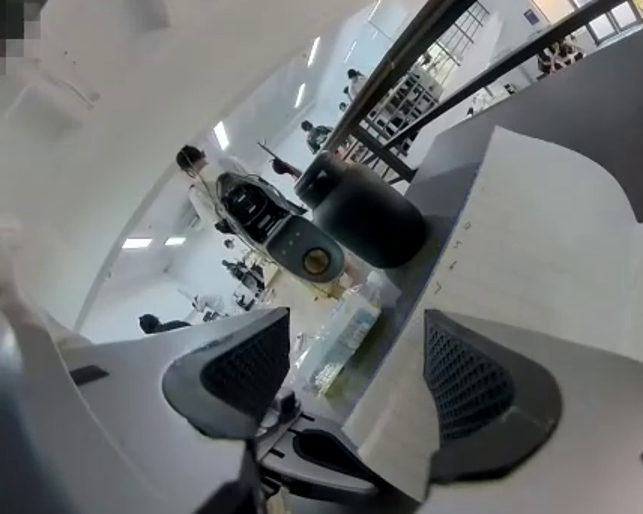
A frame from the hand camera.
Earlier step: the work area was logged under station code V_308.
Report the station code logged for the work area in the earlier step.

V_308

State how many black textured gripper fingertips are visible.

Two

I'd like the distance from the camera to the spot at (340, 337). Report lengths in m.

The camera is 0.32 m from the spot at (340, 337).

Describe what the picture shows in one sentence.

A tilted wrist-camera view shows a gripper near a work surface with a dark rounded container and a white sheet on it, with people in a bright room behind.

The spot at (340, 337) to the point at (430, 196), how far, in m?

~0.30 m

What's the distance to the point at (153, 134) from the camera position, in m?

1.91 m, roughly.

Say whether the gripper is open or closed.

Open

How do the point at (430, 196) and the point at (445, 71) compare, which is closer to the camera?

That's the point at (430, 196).

